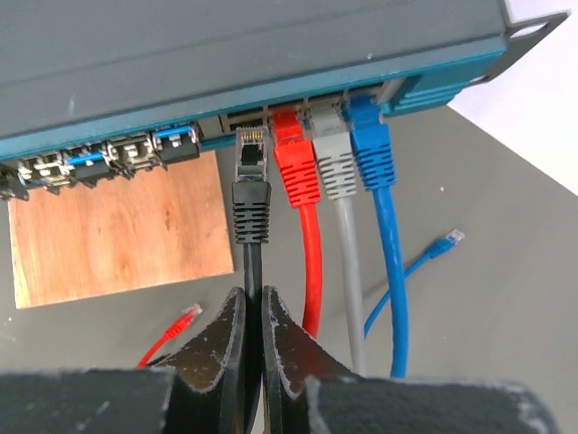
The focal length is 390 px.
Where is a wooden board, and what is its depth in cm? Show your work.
Pixel: (149, 230)
Endpoints: (12, 248), (224, 211)
Apparent size = √((224 - 12)² + (248 - 211)²) = 215 px
True size ≈ 22.2 cm
Distance = focal length × true size / apparent size = 390 × 22.2 / 215 = 40.3 cm
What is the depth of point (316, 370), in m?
0.082
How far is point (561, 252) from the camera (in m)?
0.425
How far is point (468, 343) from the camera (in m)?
0.409
